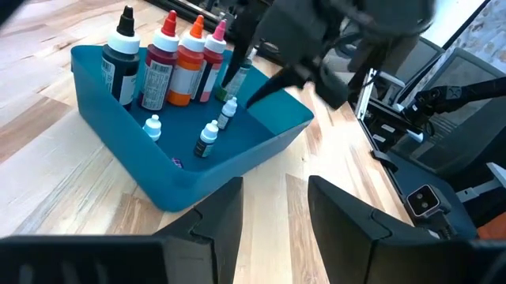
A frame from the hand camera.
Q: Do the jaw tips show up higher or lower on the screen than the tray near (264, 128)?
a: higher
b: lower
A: b: lower
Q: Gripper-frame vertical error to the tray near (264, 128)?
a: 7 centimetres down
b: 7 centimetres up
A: a: 7 centimetres down
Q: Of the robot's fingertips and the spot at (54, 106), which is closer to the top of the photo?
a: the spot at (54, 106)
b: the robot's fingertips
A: a: the spot at (54, 106)
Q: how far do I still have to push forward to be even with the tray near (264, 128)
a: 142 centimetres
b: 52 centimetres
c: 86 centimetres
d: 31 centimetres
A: d: 31 centimetres
